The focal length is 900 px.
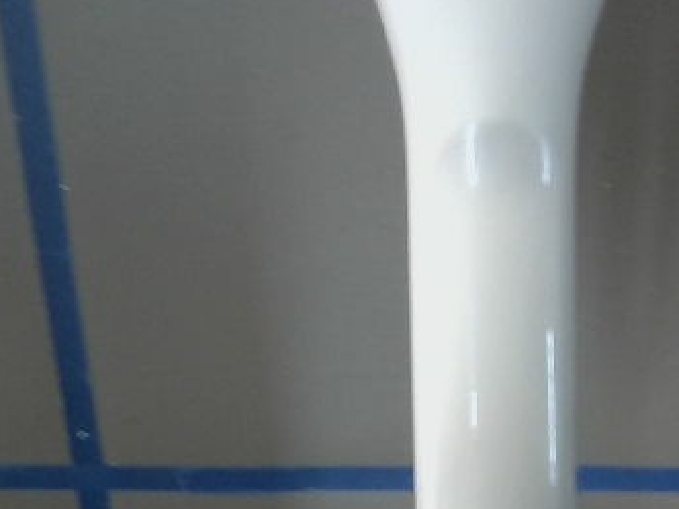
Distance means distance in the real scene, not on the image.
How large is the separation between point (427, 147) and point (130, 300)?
162mm

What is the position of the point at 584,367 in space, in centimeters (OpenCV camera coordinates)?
(7.2, 3.3, 26.1)

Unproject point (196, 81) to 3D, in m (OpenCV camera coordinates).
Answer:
(-0.036, -0.044, 0.238)

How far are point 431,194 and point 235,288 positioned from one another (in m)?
0.145

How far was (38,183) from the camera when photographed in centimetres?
25.4

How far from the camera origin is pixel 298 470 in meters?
0.284

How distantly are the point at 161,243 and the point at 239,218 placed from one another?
24 mm

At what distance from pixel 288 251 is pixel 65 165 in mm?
63

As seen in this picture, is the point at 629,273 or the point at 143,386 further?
the point at 143,386

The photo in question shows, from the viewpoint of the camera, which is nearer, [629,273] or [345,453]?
[629,273]

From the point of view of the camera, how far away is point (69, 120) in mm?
246

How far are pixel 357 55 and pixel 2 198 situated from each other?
10.5 cm

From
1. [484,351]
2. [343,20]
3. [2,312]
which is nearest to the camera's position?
[484,351]

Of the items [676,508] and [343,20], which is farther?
[676,508]

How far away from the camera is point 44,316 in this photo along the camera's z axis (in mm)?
271

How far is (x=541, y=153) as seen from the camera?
11.7 centimetres

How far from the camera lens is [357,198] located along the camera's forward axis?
0.808 ft

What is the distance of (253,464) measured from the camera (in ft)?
0.935

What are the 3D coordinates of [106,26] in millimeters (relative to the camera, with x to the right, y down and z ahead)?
(-57, -57, 235)

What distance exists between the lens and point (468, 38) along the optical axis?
0.378ft

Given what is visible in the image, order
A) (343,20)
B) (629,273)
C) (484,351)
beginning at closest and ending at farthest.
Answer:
(484,351) < (343,20) < (629,273)

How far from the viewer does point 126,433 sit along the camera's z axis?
28.5 centimetres

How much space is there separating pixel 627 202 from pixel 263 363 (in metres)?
0.114
